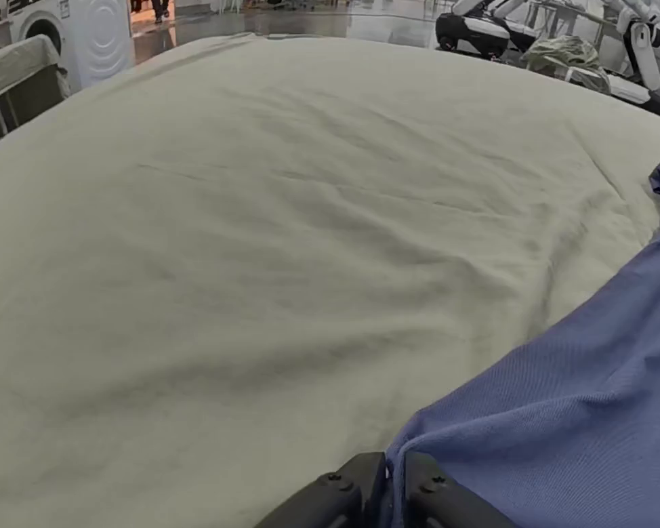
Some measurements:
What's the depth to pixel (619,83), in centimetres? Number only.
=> 180.9
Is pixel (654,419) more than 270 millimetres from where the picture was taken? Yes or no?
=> no
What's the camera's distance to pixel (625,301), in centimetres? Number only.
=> 19.5
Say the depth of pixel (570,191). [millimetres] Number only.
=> 321
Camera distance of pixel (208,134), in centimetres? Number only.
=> 38.9
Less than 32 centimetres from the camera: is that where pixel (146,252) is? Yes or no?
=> yes
